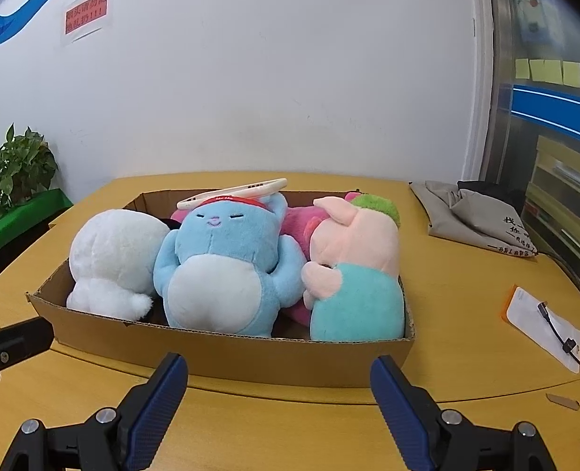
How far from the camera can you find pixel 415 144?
868 mm

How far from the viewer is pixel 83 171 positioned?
3.236ft

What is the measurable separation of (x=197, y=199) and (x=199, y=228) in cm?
9.0

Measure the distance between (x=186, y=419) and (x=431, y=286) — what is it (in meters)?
0.401

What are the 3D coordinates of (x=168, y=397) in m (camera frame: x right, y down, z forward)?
(-0.044, 0.057, 0.085)

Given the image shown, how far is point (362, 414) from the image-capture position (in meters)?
0.239

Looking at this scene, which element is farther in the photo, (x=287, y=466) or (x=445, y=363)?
(x=445, y=363)

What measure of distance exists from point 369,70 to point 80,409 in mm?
1018

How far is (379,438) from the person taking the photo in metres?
0.214

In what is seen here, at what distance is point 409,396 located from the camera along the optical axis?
8.1cm

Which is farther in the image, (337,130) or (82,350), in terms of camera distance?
(337,130)

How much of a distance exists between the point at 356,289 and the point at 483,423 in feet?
0.711

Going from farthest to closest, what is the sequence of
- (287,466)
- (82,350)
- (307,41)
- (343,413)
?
(307,41) > (82,350) > (343,413) > (287,466)

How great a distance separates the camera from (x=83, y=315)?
0.232m

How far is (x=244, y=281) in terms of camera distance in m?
0.269

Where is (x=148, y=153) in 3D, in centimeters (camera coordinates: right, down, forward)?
(-50.9, -31.8, 95.0)

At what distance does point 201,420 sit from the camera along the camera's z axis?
0.749 ft

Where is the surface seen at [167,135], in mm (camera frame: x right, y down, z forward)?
(-421, -367, 917)

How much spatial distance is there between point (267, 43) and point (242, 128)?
29.8 cm

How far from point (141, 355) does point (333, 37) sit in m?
0.924

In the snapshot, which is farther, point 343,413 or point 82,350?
point 82,350

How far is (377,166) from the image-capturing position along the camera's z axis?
0.920 metres

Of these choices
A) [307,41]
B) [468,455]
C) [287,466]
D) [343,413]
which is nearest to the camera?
[468,455]
